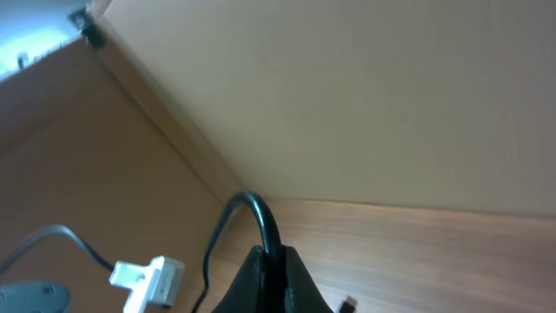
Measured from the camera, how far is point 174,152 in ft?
3.007

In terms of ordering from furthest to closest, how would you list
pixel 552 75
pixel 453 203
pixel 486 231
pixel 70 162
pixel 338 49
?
pixel 70 162 → pixel 453 203 → pixel 486 231 → pixel 338 49 → pixel 552 75

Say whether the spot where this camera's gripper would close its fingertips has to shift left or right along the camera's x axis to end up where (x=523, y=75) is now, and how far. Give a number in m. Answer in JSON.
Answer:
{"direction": "right", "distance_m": 0.337}

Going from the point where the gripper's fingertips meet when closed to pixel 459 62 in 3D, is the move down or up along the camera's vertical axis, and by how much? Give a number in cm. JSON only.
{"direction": "up", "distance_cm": 17.2}

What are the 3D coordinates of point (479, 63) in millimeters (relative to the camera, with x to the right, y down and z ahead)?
(290, -132, 396)

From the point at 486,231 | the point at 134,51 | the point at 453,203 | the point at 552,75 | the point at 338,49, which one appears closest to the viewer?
the point at 552,75

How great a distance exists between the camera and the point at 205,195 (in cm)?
97.9

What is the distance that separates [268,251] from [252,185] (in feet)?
3.219

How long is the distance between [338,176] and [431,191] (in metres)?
0.223

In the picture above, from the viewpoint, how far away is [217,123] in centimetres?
89.3

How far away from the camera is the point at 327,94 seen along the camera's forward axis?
1.909 feet

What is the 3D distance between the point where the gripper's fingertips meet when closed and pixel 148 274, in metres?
0.213

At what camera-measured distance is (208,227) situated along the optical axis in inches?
38.62

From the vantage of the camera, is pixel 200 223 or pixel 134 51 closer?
pixel 134 51

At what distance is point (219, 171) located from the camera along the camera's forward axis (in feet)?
3.344

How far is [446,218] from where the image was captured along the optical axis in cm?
60.7

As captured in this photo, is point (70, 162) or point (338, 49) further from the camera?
point (70, 162)

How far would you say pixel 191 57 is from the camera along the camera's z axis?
734mm

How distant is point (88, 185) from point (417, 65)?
0.824 metres

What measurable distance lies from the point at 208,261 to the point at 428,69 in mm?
851

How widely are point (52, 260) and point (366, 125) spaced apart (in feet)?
2.676

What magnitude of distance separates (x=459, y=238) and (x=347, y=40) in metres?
0.444

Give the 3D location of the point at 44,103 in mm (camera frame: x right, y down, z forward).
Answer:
(-582, -133, 704)

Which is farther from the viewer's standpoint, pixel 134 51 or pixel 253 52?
pixel 134 51

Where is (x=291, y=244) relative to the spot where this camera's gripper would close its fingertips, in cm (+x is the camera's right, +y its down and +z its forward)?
(4.6, 21.8, 70.6)

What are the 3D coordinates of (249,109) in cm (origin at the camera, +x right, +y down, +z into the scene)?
(-6.8, -12.3, 75.6)

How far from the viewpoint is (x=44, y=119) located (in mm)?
702
